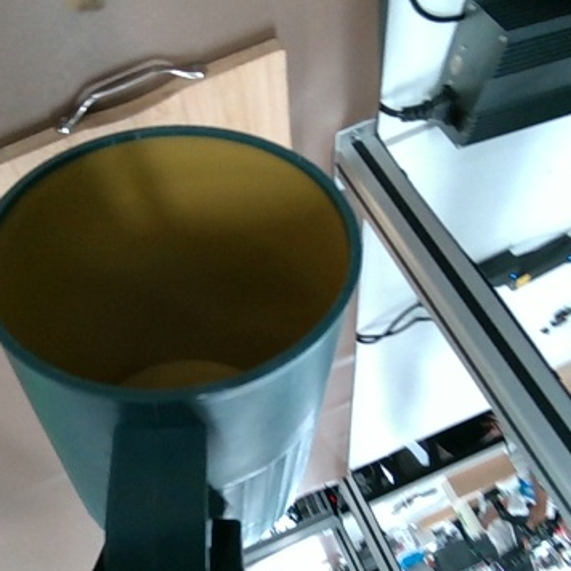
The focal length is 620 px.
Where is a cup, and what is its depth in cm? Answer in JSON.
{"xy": [178, 271], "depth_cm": 17.8}
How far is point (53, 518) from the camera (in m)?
1.13
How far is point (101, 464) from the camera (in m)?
0.13
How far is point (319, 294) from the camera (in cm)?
15.5
